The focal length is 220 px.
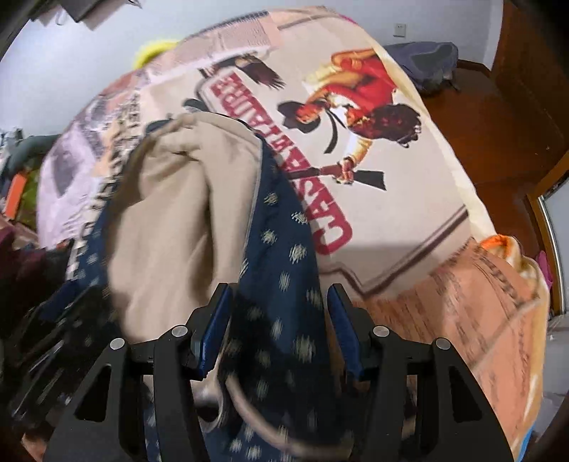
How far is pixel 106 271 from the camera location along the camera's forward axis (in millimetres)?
139

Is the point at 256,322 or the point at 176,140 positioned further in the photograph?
the point at 176,140

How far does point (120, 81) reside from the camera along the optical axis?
0.30 meters

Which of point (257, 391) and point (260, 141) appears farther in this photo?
point (260, 141)

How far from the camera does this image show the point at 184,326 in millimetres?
76

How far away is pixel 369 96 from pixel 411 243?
0.550ft

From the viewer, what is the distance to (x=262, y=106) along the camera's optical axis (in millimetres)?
216

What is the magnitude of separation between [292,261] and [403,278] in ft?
0.30

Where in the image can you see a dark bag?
[423,57]

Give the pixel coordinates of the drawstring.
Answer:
[252,419]

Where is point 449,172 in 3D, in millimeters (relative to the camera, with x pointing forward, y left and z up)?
(159, -168, 61)

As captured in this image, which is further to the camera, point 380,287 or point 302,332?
point 380,287

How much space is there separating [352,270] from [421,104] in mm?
224

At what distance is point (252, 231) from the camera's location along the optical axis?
127mm

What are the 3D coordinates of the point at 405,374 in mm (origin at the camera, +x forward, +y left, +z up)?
(49, -40, -44)

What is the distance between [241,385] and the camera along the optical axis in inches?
3.65

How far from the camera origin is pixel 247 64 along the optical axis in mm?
222

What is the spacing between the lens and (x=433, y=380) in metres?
0.05

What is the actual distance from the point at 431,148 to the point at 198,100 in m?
0.28
